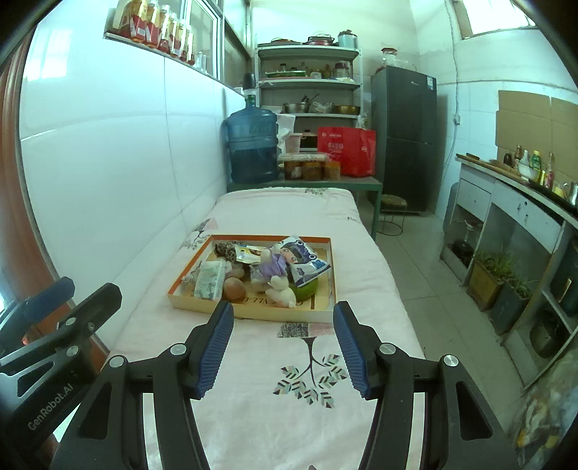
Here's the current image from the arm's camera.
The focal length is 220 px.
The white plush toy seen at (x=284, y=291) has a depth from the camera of 13.6 inches.
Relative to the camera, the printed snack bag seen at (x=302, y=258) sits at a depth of 16.6 inches.
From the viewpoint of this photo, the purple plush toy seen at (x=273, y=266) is 13.3 inches away.
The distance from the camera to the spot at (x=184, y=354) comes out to 2.8 inches.
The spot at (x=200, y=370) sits 2.7 inches from the camera.
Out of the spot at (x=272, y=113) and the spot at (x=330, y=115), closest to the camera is the spot at (x=272, y=113).
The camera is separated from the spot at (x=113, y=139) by 11.9 inches.
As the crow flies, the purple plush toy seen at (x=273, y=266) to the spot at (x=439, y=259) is 60.2 inches.
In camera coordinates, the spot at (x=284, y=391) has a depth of 9.7 inches.
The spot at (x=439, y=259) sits 53.2 inches from the camera.
